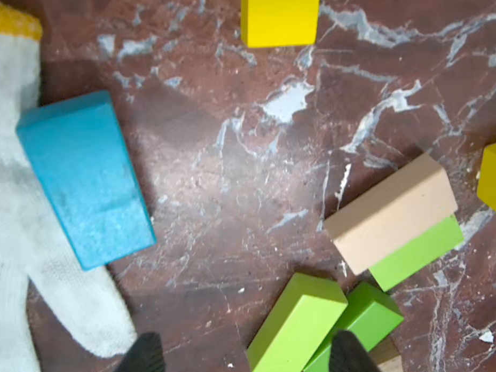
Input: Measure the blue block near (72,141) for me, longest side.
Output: 6.1 cm.
